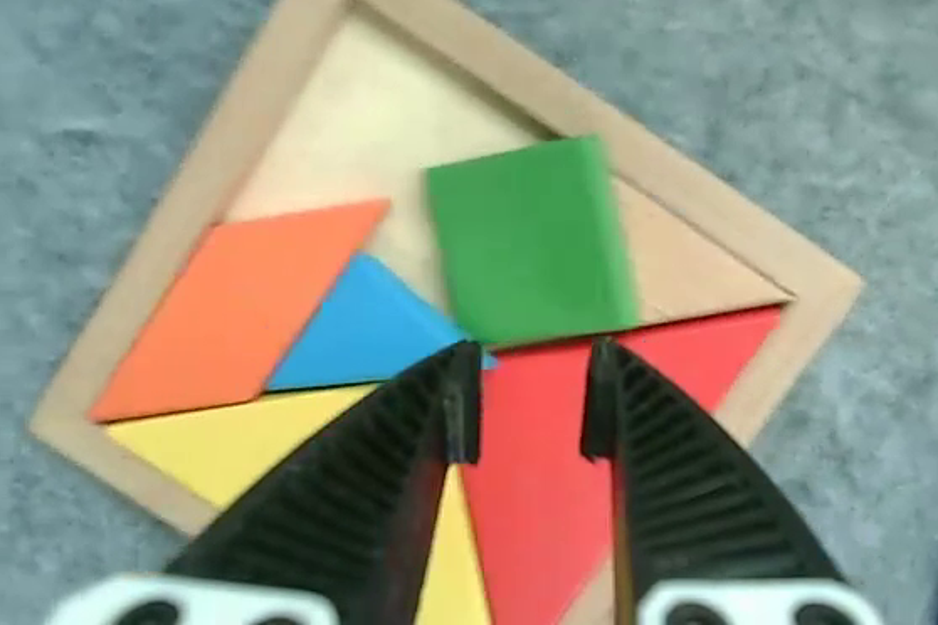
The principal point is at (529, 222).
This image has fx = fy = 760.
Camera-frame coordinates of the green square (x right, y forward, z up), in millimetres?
(0, 140, -4)
